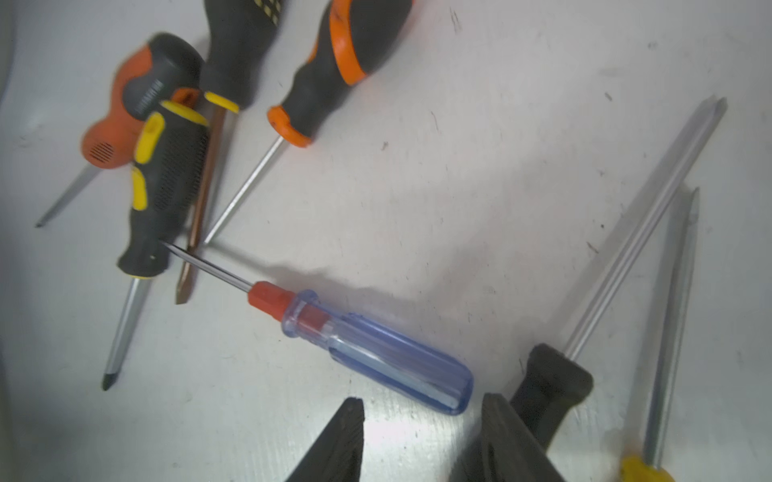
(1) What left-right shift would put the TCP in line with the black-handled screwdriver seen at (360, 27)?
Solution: 1.7 cm left.
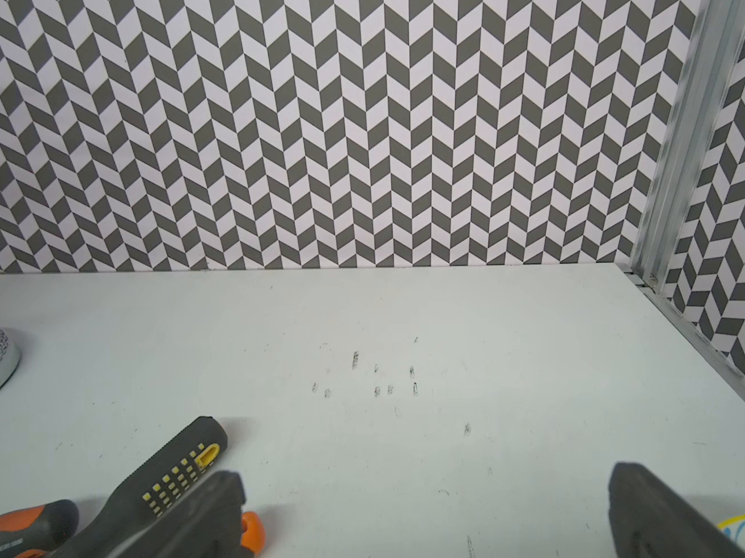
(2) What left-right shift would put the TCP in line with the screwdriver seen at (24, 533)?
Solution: 20.0 cm left.
